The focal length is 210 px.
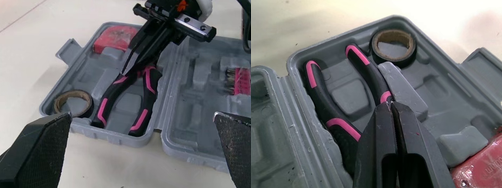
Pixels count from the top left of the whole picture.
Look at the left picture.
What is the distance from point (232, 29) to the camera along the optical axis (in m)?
0.34

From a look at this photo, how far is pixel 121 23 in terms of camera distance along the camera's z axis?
0.34 meters

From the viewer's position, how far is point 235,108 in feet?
0.71

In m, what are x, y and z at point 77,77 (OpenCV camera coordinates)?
(-0.060, -0.021, 0.262)

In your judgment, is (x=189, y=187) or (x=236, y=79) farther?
(x=236, y=79)

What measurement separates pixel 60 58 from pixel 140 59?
100mm

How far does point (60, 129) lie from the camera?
86 mm

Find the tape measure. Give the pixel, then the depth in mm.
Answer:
(111, 36), 309 mm

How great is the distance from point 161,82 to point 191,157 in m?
0.10

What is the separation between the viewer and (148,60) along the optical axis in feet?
0.82

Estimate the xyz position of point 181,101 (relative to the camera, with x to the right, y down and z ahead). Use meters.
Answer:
(0.063, 0.008, 0.230)

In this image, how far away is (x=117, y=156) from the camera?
0.630ft

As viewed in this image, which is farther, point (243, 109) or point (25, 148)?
point (243, 109)

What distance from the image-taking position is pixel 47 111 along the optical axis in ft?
0.72

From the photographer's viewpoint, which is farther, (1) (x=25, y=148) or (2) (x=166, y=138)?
(2) (x=166, y=138)

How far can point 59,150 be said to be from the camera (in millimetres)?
84

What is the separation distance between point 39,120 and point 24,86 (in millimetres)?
203

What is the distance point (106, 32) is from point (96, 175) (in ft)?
0.71
